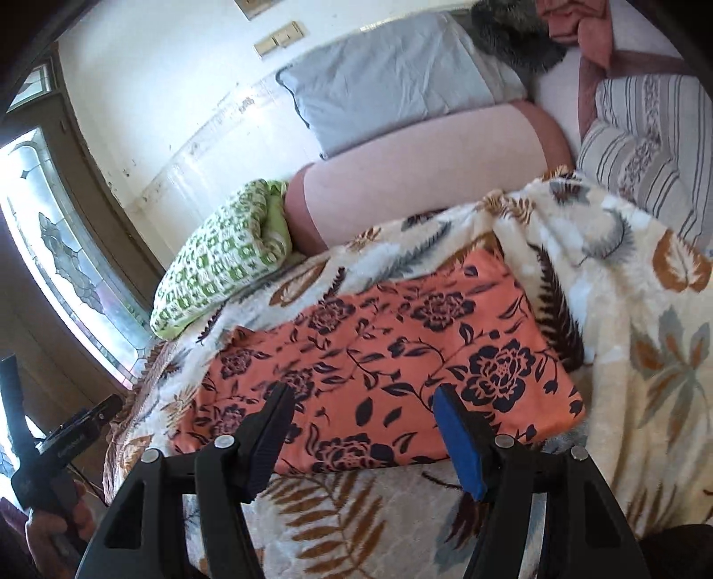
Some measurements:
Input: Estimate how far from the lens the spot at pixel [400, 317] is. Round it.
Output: 34 cm
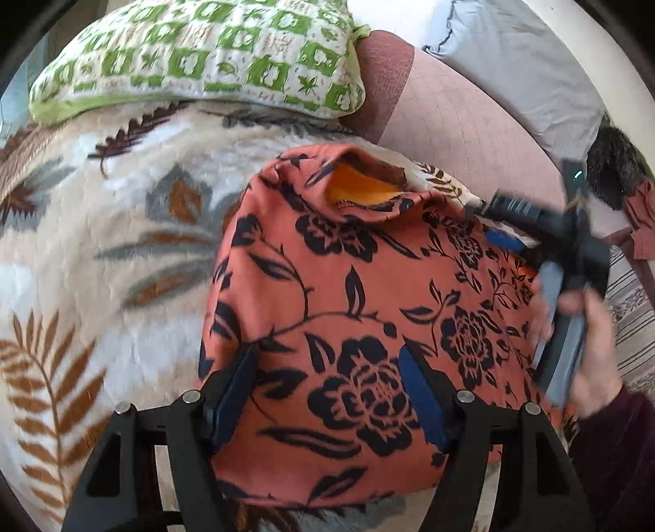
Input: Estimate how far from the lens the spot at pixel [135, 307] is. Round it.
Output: 12 cm
